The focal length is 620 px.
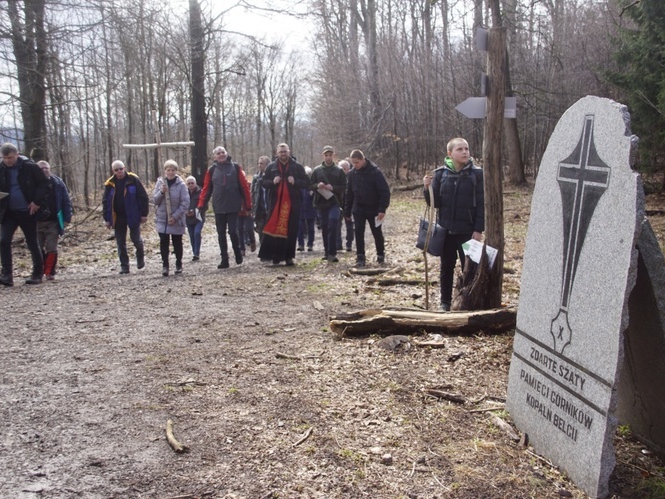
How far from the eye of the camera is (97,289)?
9.67 m

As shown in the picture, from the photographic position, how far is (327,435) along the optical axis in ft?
13.3

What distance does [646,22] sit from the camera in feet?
53.4

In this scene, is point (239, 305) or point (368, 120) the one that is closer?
point (239, 305)

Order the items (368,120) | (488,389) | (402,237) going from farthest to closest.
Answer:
(368,120)
(402,237)
(488,389)

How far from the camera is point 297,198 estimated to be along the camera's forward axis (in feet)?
37.5

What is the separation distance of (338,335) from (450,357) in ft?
4.18

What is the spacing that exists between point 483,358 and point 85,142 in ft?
104

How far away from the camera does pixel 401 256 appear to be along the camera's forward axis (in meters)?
12.1

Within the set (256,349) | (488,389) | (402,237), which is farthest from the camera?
(402,237)

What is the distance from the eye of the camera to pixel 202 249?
600 inches

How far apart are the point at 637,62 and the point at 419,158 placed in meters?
16.4

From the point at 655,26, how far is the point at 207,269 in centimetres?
1295

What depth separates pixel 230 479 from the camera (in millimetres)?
3519

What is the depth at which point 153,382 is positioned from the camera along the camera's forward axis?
200 inches

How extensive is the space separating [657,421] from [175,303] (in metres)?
6.21

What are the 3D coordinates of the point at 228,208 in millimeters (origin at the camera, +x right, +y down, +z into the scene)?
(-1858, -732, 11064)

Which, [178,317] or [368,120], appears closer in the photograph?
[178,317]

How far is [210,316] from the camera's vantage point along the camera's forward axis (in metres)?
7.54

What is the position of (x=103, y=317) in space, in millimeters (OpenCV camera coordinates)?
(-2822, 838, 7615)

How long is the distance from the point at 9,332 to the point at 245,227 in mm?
7685

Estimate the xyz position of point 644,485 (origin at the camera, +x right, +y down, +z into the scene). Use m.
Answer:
(1.73, 1.31, 3.47)

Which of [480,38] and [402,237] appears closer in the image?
[480,38]
